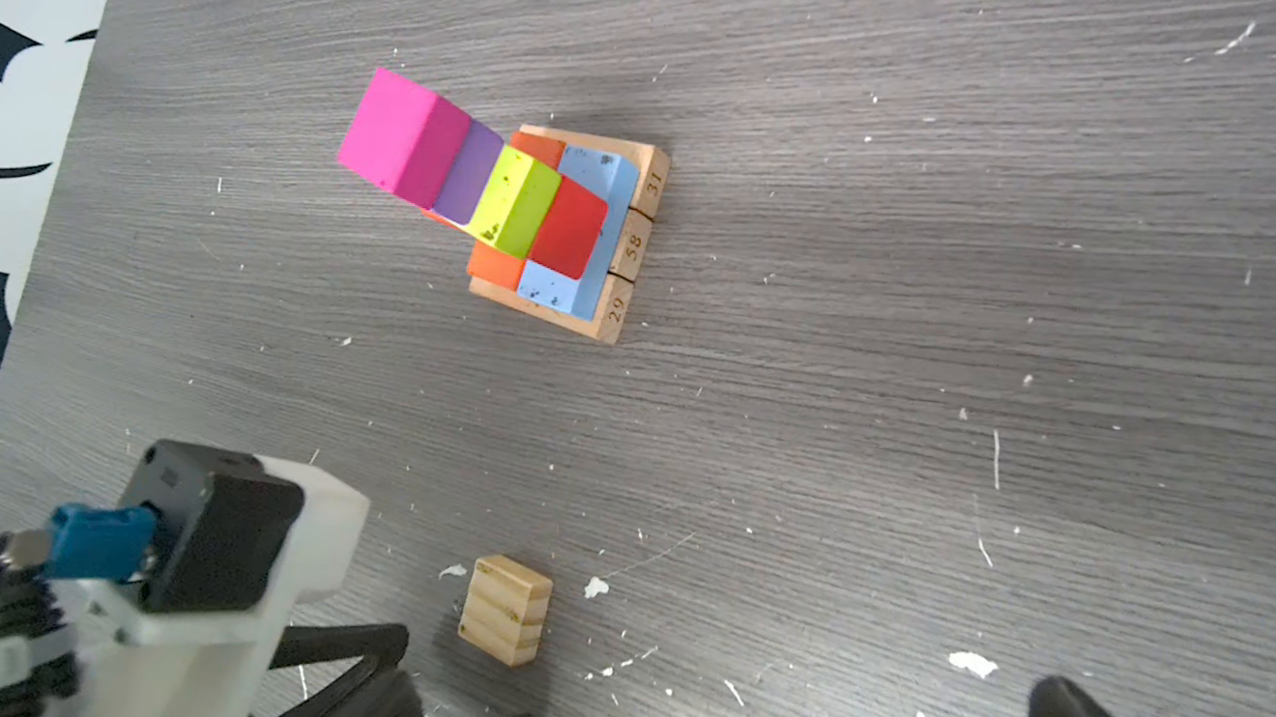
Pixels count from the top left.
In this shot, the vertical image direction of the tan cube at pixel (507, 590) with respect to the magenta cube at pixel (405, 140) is down.
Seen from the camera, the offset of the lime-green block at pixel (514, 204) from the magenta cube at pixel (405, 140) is 25 millimetres right, 14 millimetres down and 19 millimetres forward.
